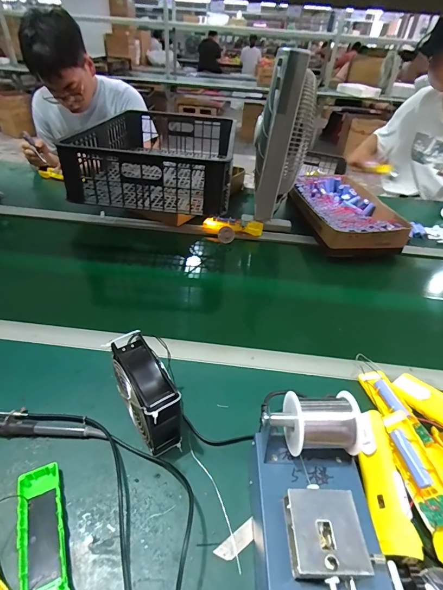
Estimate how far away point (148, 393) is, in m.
0.405
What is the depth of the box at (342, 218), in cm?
98.2
